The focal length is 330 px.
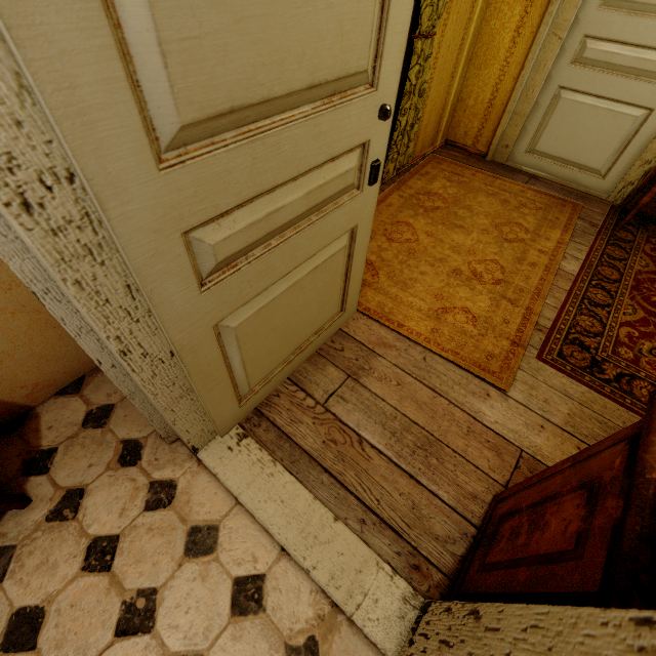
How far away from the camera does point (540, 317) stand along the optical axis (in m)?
2.28

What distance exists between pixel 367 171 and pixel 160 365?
1.08m

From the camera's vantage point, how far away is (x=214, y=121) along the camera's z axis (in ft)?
2.42

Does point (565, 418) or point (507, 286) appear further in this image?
point (507, 286)

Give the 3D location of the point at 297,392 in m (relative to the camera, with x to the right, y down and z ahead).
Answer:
(-0.17, 0.35, 1.82)

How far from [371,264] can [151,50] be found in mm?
2033

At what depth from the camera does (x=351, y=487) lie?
1.52 metres

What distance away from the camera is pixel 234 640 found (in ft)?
3.87

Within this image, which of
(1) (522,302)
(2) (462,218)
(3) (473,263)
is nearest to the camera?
(1) (522,302)

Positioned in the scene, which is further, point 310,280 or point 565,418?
point 565,418

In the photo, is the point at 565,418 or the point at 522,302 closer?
the point at 565,418

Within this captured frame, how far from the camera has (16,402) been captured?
5.24 feet

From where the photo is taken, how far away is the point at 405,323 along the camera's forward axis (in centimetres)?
215

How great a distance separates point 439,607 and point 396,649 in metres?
0.26

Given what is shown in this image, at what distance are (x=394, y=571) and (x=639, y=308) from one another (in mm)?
2529

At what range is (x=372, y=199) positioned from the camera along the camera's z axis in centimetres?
151

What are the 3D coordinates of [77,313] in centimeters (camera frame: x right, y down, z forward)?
(-68, -4, 89)

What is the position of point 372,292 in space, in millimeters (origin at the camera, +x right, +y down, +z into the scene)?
(315, -250, 2318)

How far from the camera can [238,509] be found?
1439 millimetres

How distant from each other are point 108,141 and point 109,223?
15 centimetres

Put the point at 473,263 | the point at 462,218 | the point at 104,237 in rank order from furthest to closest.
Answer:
the point at 462,218
the point at 473,263
the point at 104,237

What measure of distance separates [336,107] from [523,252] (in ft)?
7.65

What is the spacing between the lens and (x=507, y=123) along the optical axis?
354 cm
